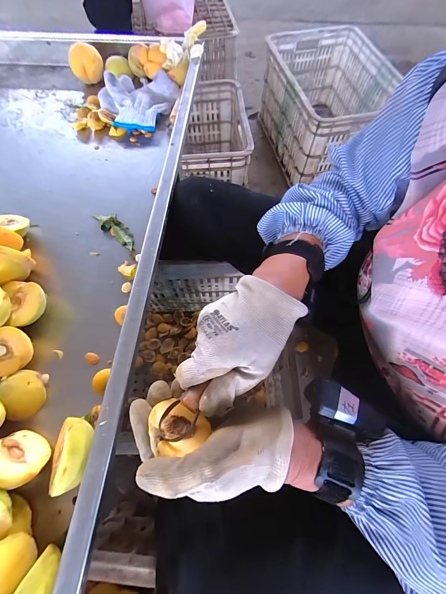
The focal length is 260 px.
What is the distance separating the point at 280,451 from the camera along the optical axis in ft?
0.66

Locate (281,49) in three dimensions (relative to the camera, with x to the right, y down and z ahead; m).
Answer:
(0.231, -0.978, 1.011)

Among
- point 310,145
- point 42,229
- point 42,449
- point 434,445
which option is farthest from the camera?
point 310,145

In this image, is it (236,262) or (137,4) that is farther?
(137,4)

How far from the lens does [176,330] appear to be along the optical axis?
0.74m

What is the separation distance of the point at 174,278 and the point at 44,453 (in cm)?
38.5

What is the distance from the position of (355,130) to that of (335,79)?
56.0 cm

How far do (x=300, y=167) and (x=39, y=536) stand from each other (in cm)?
107.9

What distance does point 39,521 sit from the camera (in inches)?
10.60

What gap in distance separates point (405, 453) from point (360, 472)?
0.06 m

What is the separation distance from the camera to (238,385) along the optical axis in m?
0.22

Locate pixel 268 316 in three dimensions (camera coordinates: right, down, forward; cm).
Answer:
(4.0, 1.7, 22.1)

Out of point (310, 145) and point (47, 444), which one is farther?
point (310, 145)

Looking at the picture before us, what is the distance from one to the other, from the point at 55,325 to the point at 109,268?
11.0cm

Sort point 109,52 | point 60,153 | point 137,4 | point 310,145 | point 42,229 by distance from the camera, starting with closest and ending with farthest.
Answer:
point 42,229
point 60,153
point 109,52
point 310,145
point 137,4

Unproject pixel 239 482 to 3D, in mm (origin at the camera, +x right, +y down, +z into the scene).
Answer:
(13, 141, 194)

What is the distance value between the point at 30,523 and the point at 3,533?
41mm

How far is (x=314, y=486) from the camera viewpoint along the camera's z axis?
0.683 feet

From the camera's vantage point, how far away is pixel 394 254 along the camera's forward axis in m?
0.26

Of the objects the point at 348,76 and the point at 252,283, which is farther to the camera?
the point at 348,76

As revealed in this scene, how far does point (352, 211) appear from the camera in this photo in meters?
0.30

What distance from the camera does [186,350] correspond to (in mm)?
725

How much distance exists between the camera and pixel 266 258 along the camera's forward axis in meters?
0.28
